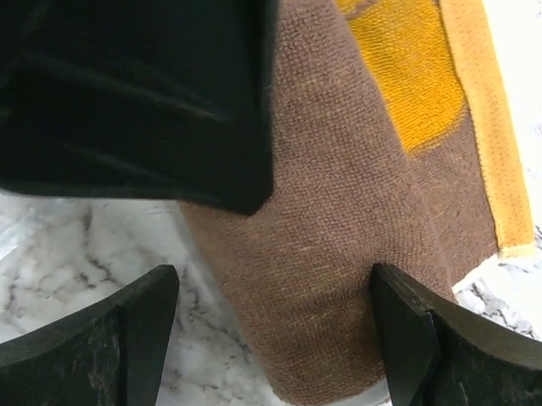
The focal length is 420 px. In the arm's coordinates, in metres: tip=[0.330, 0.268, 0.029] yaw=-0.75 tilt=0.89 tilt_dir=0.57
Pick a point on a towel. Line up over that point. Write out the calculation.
Towel: pixel (401, 188)
Spot straight below the gripper: (274, 272)
Gap right in the image ~ 0.037 m
Gap up in the image ~ 0.029 m
Image right, in the arm's axes = (cos(yaw), sin(yaw)) = (cos(-0.75), sin(-0.75)) = (0.732, -0.682)
Image up, in the arm's axes = (-sin(yaw), cos(yaw)) = (0.682, 0.732)
Move = gap right * image right + gap up * image up = 0.037 * (0.732, -0.682) + 0.029 * (0.682, 0.732) = (0.047, -0.004) m
Target = tip + move = (0.330, 0.268) + (0.047, -0.004) = (0.377, 0.264) m
Length of the move = sqrt(0.047**2 + (-0.004)**2) = 0.047 m
Lined up already (within 0.02 m)? 0.047 >= 0.02, so no
